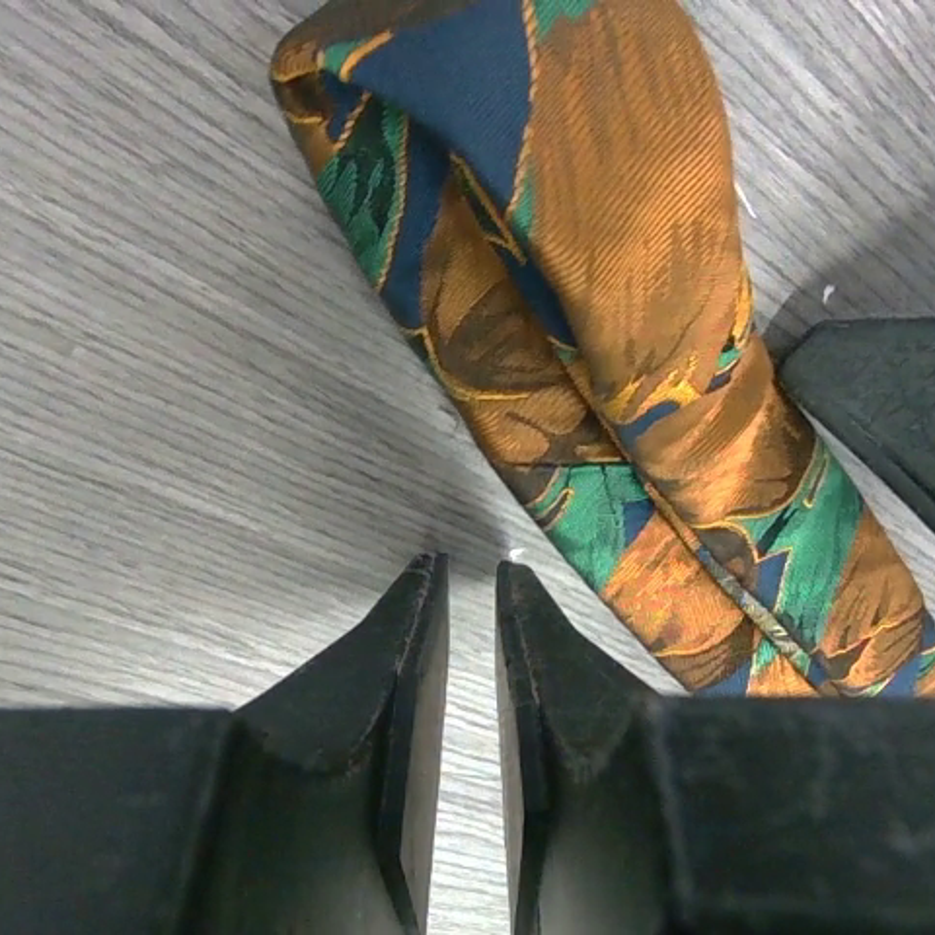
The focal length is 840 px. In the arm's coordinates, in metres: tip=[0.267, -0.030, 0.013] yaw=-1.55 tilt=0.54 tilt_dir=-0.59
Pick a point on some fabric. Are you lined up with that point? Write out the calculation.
Fabric: at (507, 121)
Where the gripper would land: (461, 565)
Offset right in the image ≈ -0.003 m
Offset up in the image ≈ 0.076 m
Image right, in the arm's axes = (cos(yaw), sin(yaw)) = (cos(-1.55), sin(-1.55)) = (0.021, -1.000)
Image up, in the arm's axes = (-sin(yaw), cos(yaw)) = (1.000, 0.021)
Move = offset right * image right + offset up * image up = -0.003 * (0.021, -1.000) + 0.076 * (1.000, 0.021) = (0.076, 0.005) m
Goal = tip + move = (0.267, -0.030) + (0.076, 0.005) = (0.343, -0.025) m
Distance to move = sqrt(0.076^2 + 0.005^2) = 0.076 m
Lined up (within 0.02 m)? 0.076 >= 0.02, so no
